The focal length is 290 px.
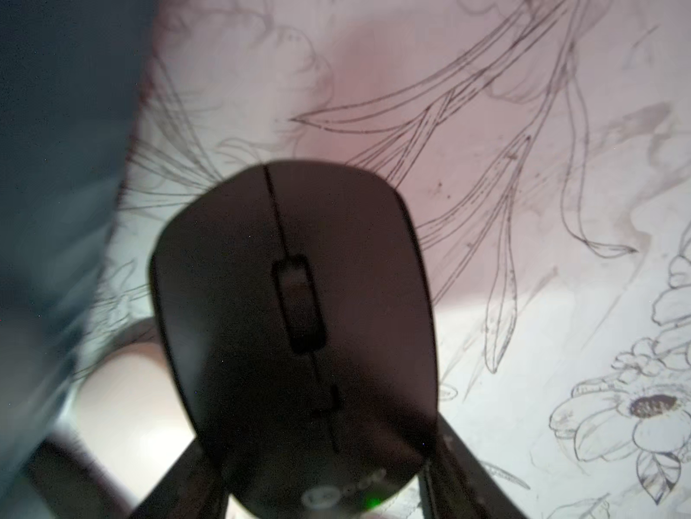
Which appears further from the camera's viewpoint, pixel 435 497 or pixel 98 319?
pixel 98 319

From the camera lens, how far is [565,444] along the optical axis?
163 millimetres

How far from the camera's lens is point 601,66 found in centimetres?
9.8

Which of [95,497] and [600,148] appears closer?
[600,148]

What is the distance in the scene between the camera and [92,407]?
4.95 inches

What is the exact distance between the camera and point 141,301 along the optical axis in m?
0.11

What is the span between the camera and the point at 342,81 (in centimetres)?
9.0

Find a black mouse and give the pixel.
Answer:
(277, 292)

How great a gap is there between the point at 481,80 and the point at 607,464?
0.20 meters

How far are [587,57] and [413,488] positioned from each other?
0.411 ft

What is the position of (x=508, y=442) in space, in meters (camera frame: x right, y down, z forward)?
(0.083, 0.088, 0.158)

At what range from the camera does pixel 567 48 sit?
0.311 ft

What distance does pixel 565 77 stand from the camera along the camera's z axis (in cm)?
9.8

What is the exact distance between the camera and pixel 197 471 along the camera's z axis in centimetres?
5.8

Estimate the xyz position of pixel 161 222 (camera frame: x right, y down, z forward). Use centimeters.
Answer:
(-6.6, -1.3, 9.9)

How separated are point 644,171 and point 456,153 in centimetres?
7.0
